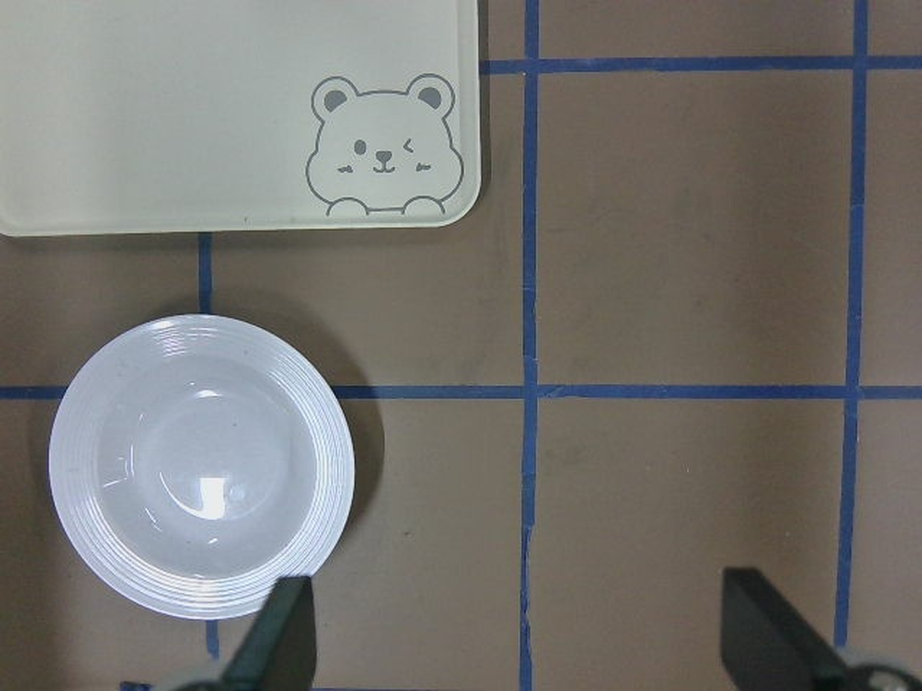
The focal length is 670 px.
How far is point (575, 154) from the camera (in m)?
0.489
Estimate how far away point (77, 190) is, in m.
0.502
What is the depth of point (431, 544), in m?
0.512
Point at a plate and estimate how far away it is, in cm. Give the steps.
Pixel: (199, 457)
Opposite edges: (74, 543), (328, 385)
Size in pixels = √((328 - 74)² + (543 - 385)²) = 299 px
Physical size ≈ 22.2 cm
Depth = focal length · physical size / size in pixels = 670 · 22.2 / 299 = 49.7 cm
